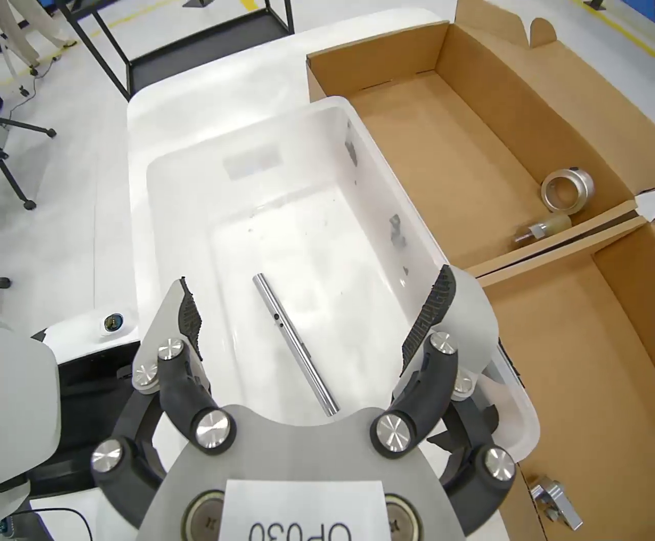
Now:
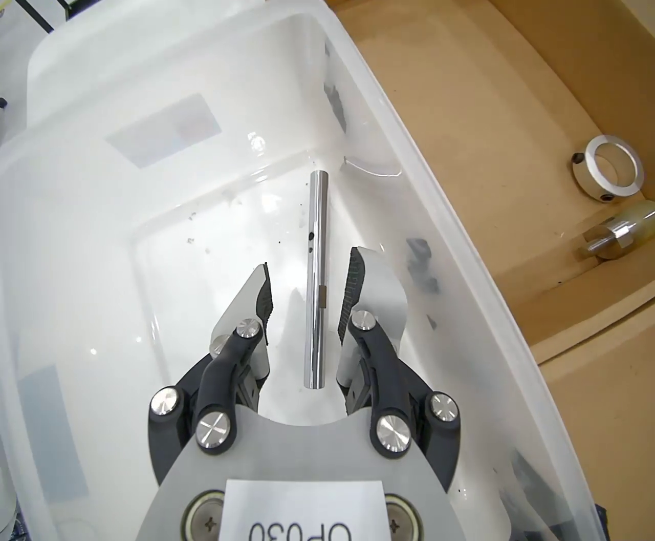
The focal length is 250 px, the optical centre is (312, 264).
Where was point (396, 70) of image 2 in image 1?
[390, 134]
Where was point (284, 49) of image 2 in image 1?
[325, 122]
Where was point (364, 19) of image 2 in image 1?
[371, 103]
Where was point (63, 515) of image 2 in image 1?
hidden
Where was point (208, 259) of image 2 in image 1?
[261, 243]
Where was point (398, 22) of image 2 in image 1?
[393, 105]
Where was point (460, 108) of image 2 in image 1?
[431, 158]
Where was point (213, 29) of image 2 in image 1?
[272, 103]
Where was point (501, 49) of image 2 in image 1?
[460, 123]
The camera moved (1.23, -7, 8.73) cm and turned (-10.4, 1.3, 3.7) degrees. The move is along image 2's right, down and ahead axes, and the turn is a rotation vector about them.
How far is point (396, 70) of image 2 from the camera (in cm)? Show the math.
Same point in image 1: (390, 134)
Lens distortion: too large to triangulate
Depth ≈ 20.5 cm
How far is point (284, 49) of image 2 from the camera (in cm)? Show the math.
Same point in image 1: (325, 122)
Lens distortion: too large to triangulate
Depth ≈ 12.8 cm
